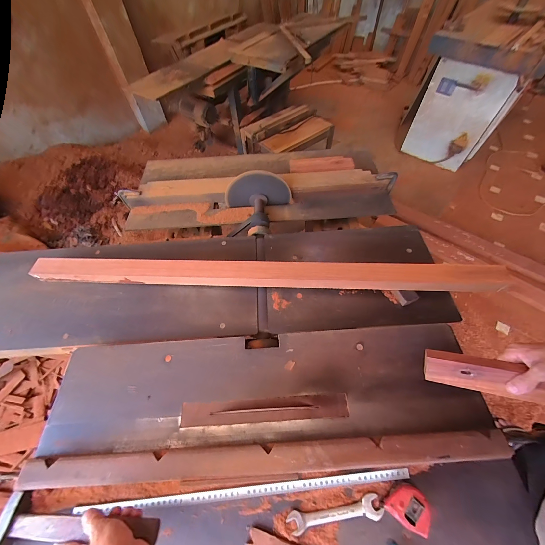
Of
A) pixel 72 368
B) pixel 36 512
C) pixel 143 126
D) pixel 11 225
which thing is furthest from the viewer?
pixel 143 126

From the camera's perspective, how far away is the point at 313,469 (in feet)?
1.356

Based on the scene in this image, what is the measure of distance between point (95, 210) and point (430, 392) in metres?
2.172

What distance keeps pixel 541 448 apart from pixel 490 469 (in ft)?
0.342

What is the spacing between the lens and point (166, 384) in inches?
20.84

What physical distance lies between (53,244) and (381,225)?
7.391ft

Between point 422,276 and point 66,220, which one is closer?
point 422,276

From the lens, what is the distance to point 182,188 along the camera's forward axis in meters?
0.902

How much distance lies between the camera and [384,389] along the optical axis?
1.653 ft

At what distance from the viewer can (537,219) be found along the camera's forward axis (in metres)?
1.756

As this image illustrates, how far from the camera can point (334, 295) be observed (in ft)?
2.172

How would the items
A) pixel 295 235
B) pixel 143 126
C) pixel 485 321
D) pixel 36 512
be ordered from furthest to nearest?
pixel 143 126
pixel 485 321
pixel 295 235
pixel 36 512

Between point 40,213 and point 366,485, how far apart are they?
2286 millimetres

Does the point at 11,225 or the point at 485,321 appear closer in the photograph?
the point at 485,321

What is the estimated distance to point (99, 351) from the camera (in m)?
0.563

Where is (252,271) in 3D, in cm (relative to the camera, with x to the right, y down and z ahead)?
(-5.3, -0.4, 63.5)

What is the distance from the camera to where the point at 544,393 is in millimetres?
411

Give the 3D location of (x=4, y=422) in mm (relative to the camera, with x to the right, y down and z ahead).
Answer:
(-1236, 691, 1113)

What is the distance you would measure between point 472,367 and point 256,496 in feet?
1.507

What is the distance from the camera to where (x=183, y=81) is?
5.002 ft

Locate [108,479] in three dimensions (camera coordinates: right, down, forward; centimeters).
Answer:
(-28.3, 35.8, 41.7)

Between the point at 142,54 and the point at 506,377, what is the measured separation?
2.643 metres

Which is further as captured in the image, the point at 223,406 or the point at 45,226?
the point at 45,226
